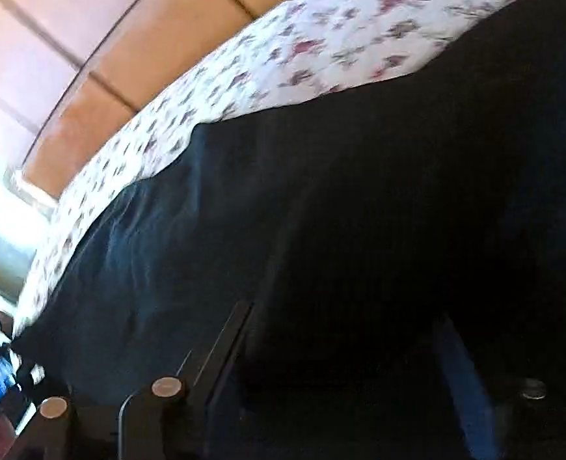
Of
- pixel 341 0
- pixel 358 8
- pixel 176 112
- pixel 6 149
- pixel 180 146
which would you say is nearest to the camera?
pixel 358 8

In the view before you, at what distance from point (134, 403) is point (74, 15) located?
76.4cm

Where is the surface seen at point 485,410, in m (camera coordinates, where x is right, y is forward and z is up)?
(0.033, 0.057, -0.032)

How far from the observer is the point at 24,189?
1.290 meters

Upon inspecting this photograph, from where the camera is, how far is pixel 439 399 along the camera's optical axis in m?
0.104

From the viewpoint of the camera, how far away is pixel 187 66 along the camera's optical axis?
0.660 m

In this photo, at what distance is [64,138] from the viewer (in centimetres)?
94.6

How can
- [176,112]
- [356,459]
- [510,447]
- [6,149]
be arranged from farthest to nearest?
[6,149] → [176,112] → [356,459] → [510,447]

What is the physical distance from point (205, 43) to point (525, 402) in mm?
668

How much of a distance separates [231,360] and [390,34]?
0.247m

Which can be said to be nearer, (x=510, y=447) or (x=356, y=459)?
(x=510, y=447)

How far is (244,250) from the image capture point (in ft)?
0.683

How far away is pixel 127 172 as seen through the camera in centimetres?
55.3

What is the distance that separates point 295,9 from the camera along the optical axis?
41.3 centimetres

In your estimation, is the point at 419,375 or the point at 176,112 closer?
the point at 419,375

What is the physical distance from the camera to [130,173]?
53.7cm

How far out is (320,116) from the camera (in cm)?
21.8

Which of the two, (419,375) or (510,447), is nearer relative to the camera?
(510,447)

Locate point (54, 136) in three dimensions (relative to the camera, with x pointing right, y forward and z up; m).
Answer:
(-0.634, 0.945, 0.238)

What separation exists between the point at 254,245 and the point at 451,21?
0.601ft

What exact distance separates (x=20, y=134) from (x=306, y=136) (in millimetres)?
1126

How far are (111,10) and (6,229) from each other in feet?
11.121

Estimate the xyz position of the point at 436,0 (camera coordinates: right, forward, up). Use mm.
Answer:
(104, 234, 163)
